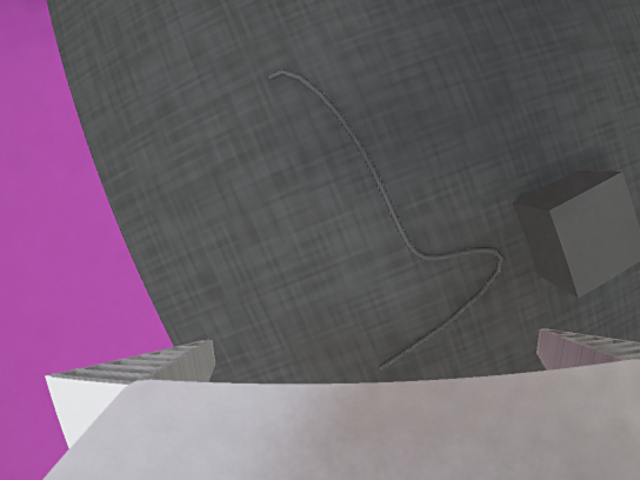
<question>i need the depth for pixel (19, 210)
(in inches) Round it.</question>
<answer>Close to 46 inches.</answer>
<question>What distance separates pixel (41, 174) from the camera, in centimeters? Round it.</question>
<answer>114 centimeters, roughly.</answer>
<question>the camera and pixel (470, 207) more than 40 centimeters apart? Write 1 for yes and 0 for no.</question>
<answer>0</answer>
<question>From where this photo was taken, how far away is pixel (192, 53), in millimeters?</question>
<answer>280 millimeters.</answer>
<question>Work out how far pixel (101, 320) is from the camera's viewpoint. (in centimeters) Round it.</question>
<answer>Estimated at 120 centimeters.</answer>
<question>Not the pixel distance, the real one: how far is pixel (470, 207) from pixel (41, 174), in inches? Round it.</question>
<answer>About 51 inches.</answer>
